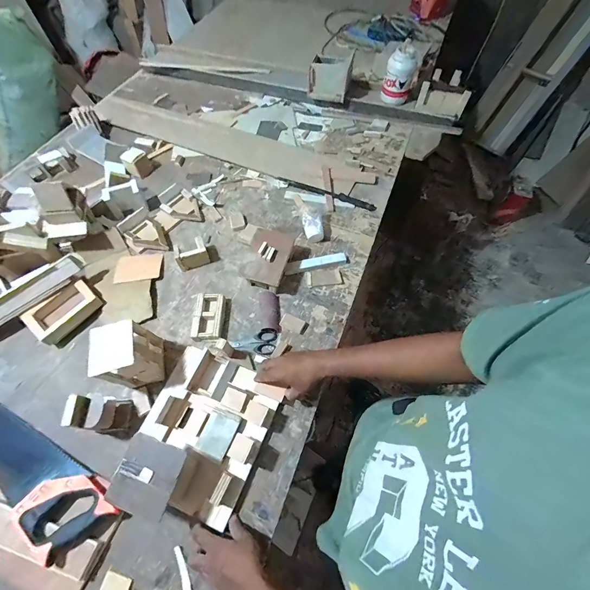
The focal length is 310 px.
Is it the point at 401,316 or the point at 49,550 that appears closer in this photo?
the point at 49,550

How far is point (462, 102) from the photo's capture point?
3.559 ft

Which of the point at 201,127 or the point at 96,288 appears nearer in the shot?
the point at 96,288

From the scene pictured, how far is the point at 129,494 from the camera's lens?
19.44 inches

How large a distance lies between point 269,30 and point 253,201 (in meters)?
0.895

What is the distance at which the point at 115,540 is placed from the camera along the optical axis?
544 mm

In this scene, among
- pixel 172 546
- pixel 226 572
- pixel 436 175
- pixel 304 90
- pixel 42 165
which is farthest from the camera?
pixel 436 175

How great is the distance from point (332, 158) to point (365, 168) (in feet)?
0.371

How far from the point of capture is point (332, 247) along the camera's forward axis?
854 millimetres

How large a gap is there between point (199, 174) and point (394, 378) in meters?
0.879

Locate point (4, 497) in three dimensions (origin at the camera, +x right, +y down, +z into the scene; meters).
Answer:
(-0.533, 0.372, 0.563)

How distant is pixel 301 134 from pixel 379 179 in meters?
0.362

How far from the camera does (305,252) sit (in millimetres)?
852

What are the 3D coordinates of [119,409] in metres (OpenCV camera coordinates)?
(-0.364, 0.237, 0.637)

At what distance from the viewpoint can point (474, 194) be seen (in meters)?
2.076

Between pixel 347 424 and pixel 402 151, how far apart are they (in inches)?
45.18

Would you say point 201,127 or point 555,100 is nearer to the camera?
point 201,127

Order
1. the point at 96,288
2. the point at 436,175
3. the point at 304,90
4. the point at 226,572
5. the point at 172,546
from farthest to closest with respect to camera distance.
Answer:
the point at 436,175 > the point at 304,90 > the point at 96,288 > the point at 172,546 > the point at 226,572

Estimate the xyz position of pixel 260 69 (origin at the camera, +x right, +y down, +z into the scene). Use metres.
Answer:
(-0.151, -0.975, 1.329)

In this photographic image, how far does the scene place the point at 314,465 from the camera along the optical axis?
132.6 cm

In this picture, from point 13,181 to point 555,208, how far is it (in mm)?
2682

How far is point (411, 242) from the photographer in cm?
175.6

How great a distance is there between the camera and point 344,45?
4.905ft
